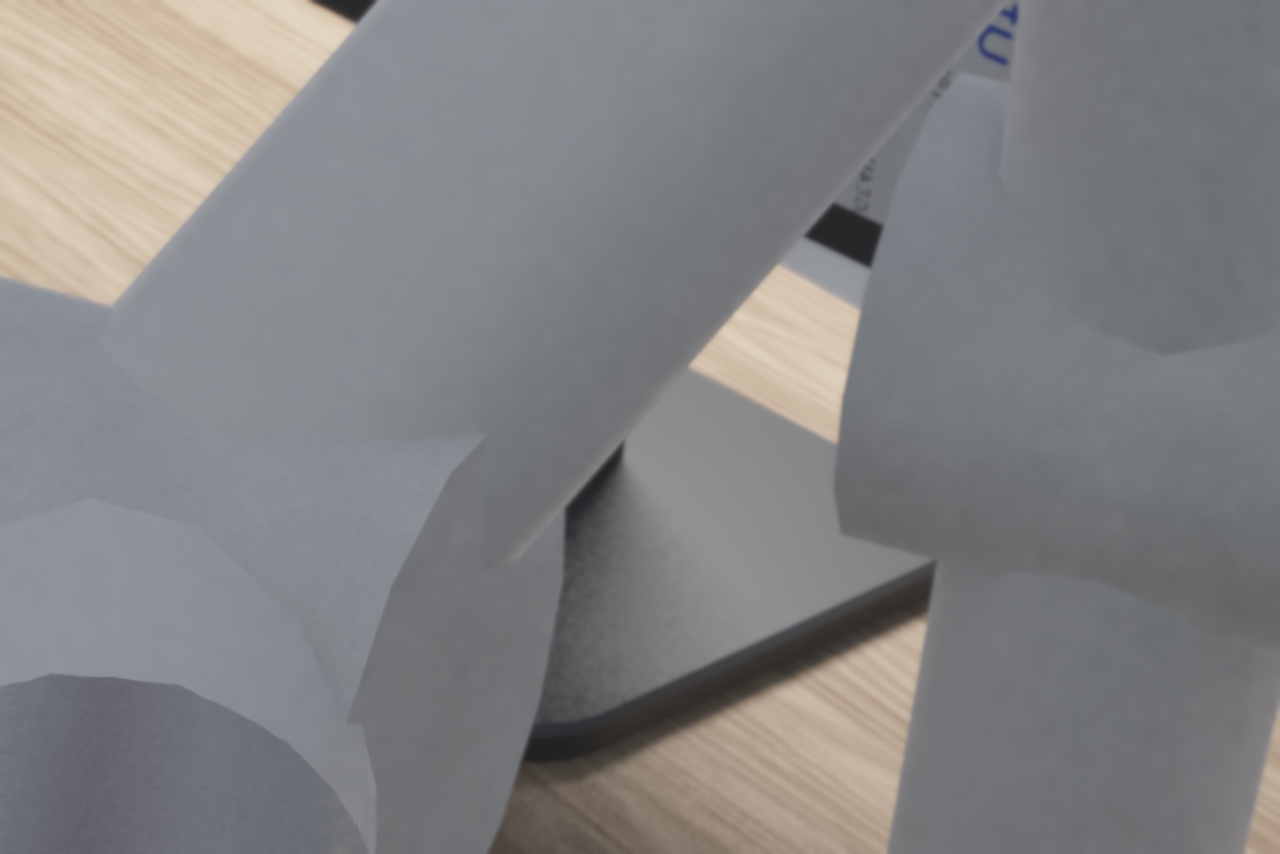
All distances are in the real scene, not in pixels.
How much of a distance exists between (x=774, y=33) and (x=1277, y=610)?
15.6cm

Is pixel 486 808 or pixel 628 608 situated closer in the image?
pixel 486 808

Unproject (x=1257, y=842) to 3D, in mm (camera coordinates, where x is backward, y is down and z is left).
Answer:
(-734, 91, -136)

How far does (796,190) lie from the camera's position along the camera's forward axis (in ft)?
1.373

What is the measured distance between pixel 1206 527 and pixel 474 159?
157 millimetres

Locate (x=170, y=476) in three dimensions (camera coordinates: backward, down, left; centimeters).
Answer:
(-40.1, 0.6, 5.6)

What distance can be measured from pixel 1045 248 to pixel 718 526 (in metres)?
0.314

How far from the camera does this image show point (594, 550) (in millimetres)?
797

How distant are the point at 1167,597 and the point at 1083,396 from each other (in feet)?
0.126

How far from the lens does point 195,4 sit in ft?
3.663

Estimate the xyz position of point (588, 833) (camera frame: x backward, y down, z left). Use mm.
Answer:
(-709, 86, 11)

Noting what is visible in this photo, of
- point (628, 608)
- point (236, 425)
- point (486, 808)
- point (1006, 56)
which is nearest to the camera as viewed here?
point (236, 425)

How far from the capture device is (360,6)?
0.811m

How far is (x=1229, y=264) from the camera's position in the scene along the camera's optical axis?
19.42 inches

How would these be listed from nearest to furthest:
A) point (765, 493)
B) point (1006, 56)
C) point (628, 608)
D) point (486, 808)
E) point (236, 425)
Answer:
point (236, 425), point (486, 808), point (1006, 56), point (628, 608), point (765, 493)

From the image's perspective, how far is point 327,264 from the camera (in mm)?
406

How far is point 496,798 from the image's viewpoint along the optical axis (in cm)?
45.4

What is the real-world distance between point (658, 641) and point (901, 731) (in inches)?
2.32

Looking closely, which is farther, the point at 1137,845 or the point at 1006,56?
the point at 1006,56

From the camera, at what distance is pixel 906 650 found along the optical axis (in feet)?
2.596

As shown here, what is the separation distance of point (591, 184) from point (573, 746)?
340mm

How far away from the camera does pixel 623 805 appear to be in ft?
2.361
